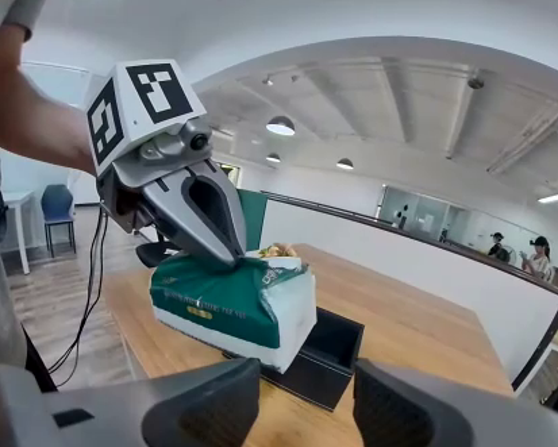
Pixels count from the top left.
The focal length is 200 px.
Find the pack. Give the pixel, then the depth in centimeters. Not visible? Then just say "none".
(231,304), 14.7 centimetres
